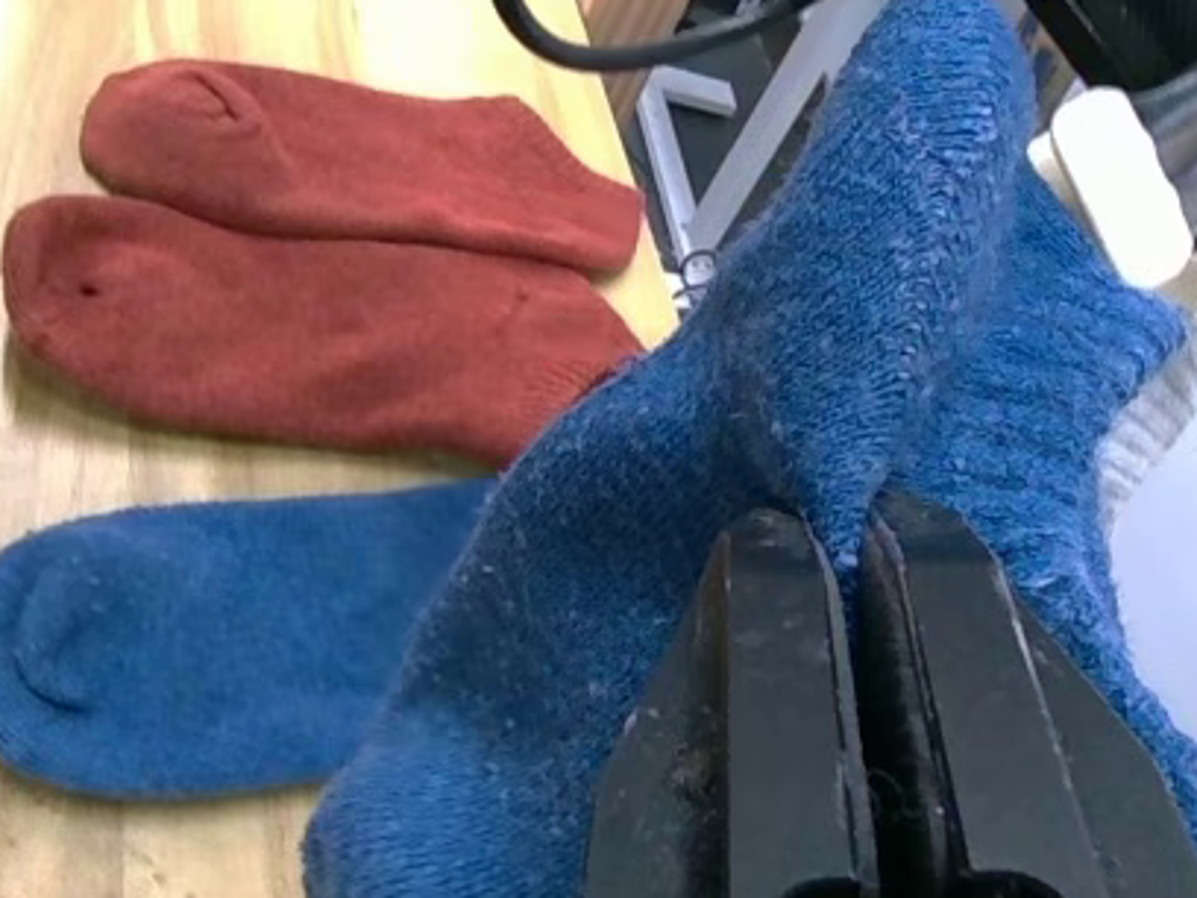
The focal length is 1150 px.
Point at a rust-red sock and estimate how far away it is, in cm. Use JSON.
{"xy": [239, 145], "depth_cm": 38.4}
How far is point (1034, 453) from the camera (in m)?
0.113
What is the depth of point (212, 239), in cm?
36.0
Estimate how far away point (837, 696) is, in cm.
7.1
